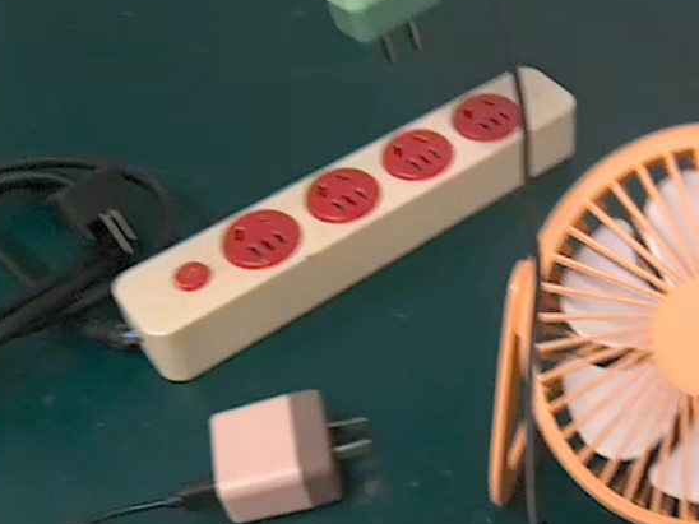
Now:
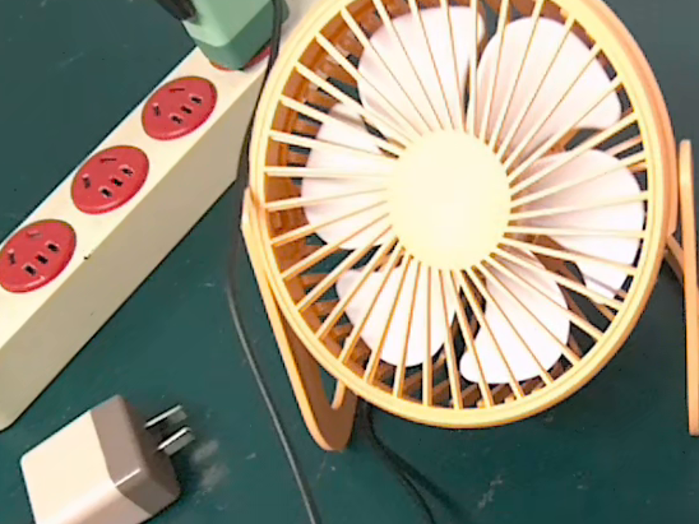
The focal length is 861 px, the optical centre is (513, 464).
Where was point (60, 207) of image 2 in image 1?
[292, 204]
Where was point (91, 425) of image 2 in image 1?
[286, 408]
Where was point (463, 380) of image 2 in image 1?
[661, 489]
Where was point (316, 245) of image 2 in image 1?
[567, 332]
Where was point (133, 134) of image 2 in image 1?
[371, 164]
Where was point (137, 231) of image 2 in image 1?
[355, 249]
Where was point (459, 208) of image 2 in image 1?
out of view
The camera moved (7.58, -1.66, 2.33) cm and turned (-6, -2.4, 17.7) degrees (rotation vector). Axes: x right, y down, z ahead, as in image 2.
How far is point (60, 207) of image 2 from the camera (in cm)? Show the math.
In image 1: (292, 204)
Lens distortion: small, but non-square pixels can throw off triangulation
Depth ≈ 39.1 cm
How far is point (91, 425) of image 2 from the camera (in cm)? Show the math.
In image 1: (286, 408)
Lens distortion: small
Corrected for the turn = (286, 408) rotated by (6, 2.4, -17.7) degrees = (302, 385)
Disparity in x = 302 - 91 = 211 px
Pixels from centre = 302 - 513 = -211 px
Depth = (focal length * move right - pixels from centre * move ahead) / disparity = (861 * 7.58 - (-211) * 2.33) / 211 = (6526.38 - (-491.63)) / 211 = 7018.01 / 211 = 33.3 cm
